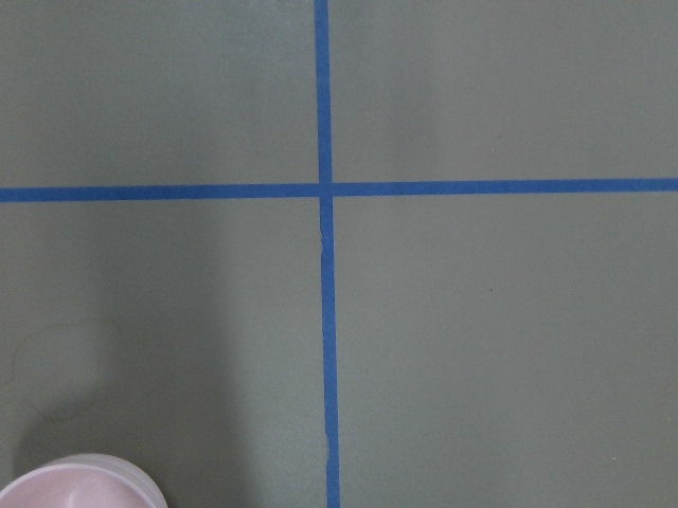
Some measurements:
The camera is separated from pixel x=415, y=206 by 37 cm.
The vector from pixel x=519, y=66 to pixel x=535, y=445 has a length of 29 cm.
The distance from the camera to pixel x=227, y=468 is 37 cm.
Pixel x=443, y=326 sits 38 cm from the camera.
From where the picture was taken, pixel x=519, y=66 is about 37 cm away.
The range from the camera to pixel x=523, y=48 is 37 cm.
Pixel x=535, y=445 has a depth from the camera of 38 cm.
